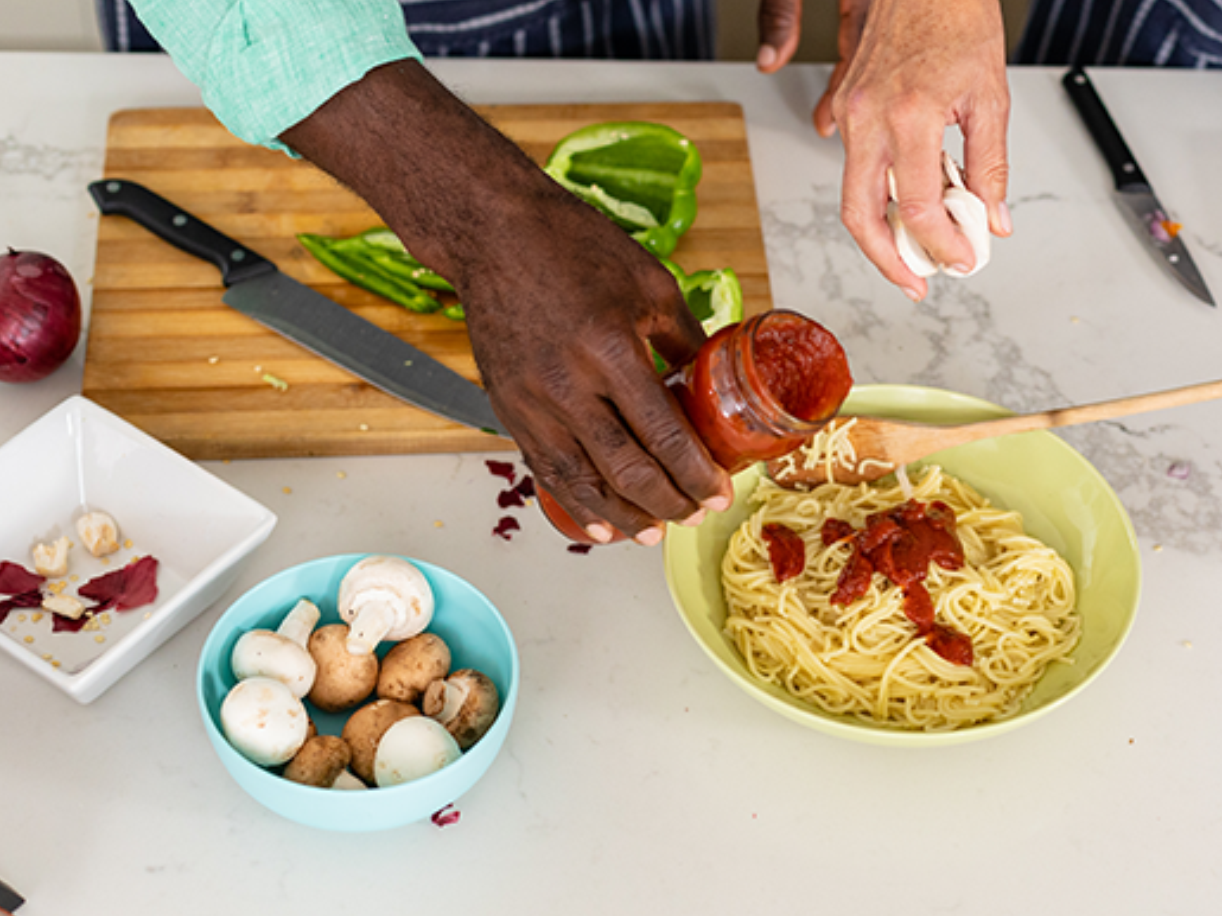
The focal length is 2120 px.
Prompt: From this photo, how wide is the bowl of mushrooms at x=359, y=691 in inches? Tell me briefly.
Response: 5.3 inches or so.

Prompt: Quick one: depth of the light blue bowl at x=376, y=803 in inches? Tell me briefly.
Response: Maybe 33.8 inches.

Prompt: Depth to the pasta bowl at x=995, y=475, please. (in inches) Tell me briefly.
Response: About 41.6 inches.

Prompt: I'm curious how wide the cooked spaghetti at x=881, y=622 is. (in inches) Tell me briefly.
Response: I'd put it at 6.6 inches.

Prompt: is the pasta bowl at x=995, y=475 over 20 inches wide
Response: No

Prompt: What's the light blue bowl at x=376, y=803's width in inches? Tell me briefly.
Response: I'd put it at 5.3 inches.

